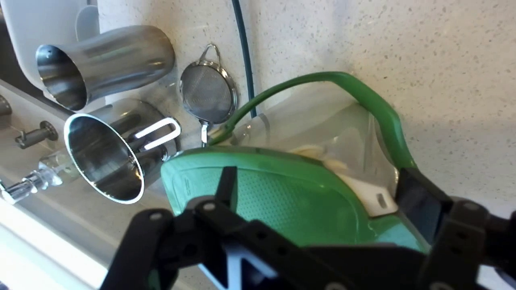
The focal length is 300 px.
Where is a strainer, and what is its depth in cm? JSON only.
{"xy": [207, 83], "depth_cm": 44.5}
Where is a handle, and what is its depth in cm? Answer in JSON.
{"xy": [167, 121], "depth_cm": 37.7}
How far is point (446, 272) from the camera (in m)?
0.07
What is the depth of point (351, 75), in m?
0.33
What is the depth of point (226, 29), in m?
0.41
